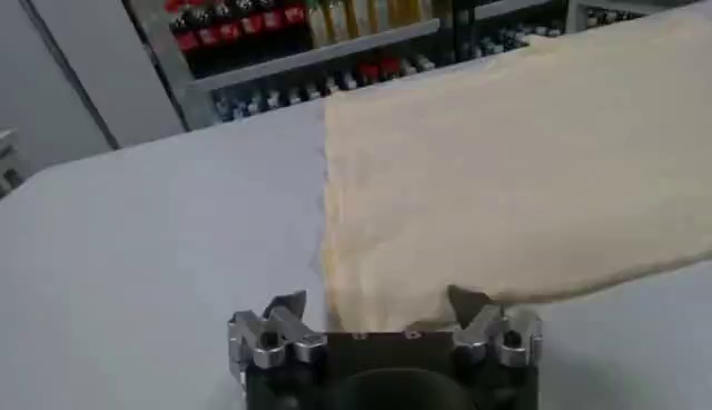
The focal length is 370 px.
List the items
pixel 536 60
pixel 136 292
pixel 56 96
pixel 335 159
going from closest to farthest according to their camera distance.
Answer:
pixel 136 292, pixel 335 159, pixel 536 60, pixel 56 96

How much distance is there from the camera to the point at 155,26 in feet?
3.640

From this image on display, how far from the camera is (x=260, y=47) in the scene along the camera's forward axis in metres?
1.233

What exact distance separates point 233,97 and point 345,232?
137.7 cm

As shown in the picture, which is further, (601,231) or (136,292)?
(136,292)

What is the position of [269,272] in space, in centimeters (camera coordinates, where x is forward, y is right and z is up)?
(28.4, -6.8, -4.8)

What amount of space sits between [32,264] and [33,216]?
4.85 inches

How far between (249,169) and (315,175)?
0.094m

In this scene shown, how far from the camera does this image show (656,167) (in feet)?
0.950

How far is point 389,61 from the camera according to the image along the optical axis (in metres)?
1.350

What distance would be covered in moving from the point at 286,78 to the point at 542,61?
1146 mm

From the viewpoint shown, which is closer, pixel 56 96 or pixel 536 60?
pixel 536 60

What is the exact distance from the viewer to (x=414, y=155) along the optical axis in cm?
38.0

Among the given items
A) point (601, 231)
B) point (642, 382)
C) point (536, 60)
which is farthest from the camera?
point (536, 60)

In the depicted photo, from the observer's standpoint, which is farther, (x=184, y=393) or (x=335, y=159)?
(x=335, y=159)

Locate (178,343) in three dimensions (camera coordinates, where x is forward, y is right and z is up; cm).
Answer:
(24.4, -11.9, -8.9)

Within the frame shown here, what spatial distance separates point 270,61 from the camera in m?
1.209

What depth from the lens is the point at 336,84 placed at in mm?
1392

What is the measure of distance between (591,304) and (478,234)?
83mm

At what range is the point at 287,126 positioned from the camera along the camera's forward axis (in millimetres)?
520

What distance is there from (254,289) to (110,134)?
2013mm

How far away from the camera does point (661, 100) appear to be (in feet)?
1.218

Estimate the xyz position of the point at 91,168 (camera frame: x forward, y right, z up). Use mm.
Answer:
(541, -394, 61)
